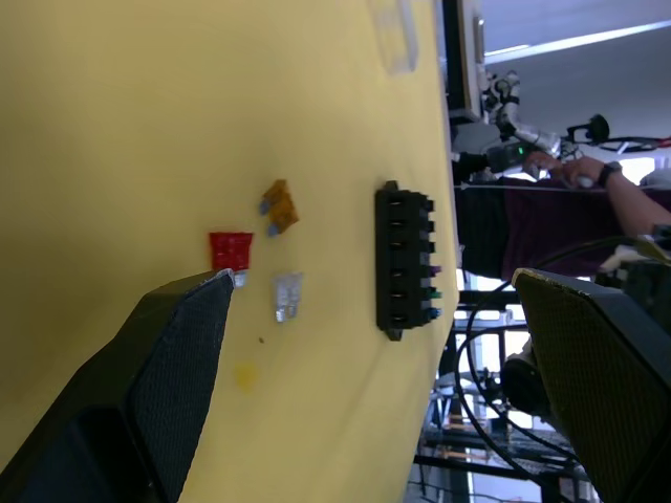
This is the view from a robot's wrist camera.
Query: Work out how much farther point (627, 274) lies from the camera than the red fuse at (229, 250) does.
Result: About 126 millimetres.
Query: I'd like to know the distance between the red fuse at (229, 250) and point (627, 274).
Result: About 255 millimetres.
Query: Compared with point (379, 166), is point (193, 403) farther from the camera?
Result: Nope.
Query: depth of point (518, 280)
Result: About 104 millimetres.
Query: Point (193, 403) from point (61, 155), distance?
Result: About 62 millimetres.
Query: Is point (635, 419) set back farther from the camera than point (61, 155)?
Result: Nope.
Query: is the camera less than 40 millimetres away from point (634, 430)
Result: Nope.
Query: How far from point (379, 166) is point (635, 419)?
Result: About 253 millimetres.
